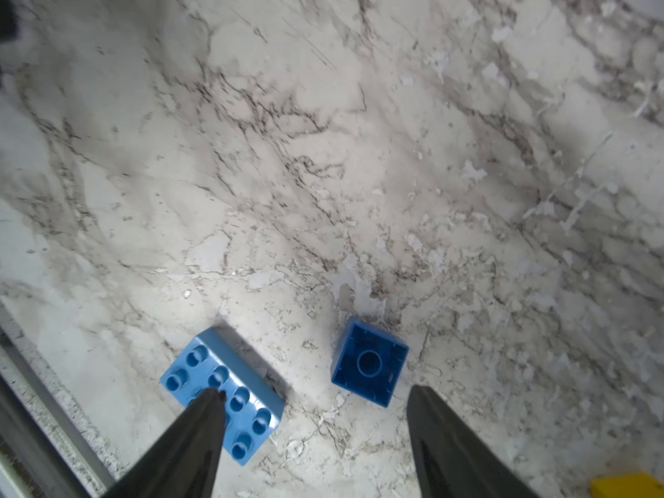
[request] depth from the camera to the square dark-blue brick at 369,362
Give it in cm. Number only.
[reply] 15.2
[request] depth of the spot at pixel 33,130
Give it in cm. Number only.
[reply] 16.7
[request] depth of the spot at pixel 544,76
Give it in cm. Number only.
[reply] 18.2
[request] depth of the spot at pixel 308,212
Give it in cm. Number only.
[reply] 17.3
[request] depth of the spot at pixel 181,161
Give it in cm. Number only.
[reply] 17.0
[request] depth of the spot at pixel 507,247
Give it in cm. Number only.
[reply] 17.7
